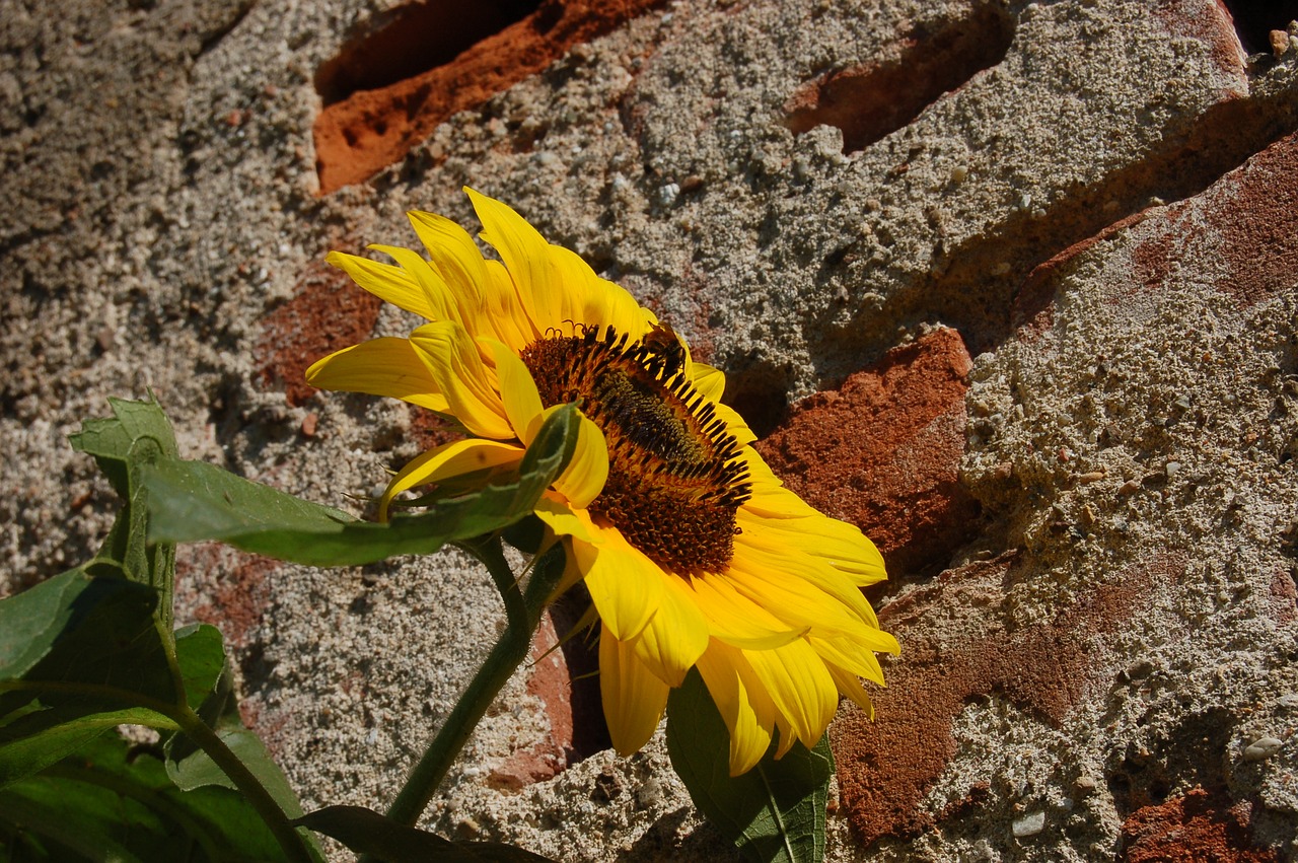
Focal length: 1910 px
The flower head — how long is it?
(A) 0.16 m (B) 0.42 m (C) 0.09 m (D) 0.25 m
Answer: A
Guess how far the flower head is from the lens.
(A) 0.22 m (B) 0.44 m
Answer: B
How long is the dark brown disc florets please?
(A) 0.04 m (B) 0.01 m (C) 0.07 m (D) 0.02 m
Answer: C
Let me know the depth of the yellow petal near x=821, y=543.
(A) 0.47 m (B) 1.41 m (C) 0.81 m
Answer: A
